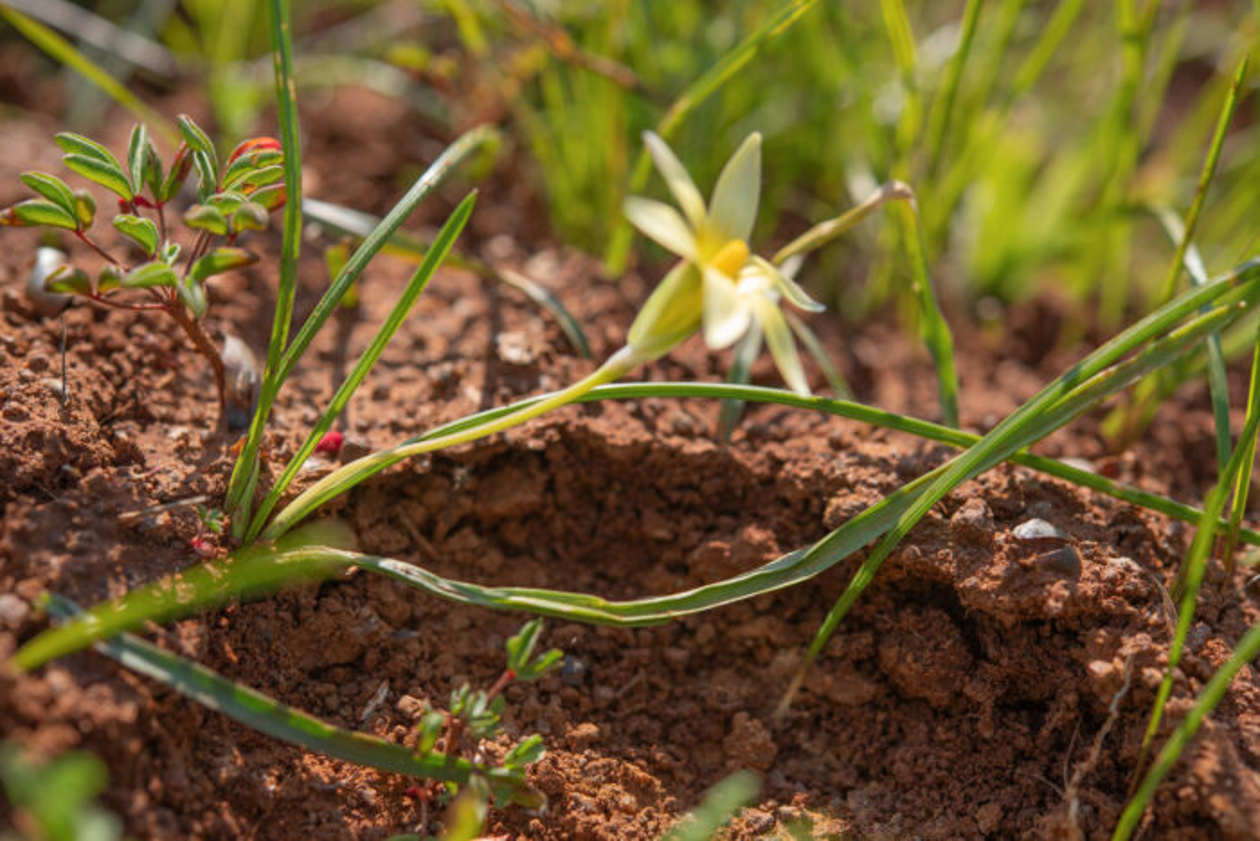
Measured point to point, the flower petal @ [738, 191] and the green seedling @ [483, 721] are 2.2 inches apart.
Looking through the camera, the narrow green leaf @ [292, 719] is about 5.0 inches away.
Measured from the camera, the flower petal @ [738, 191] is 5.3 inches away.
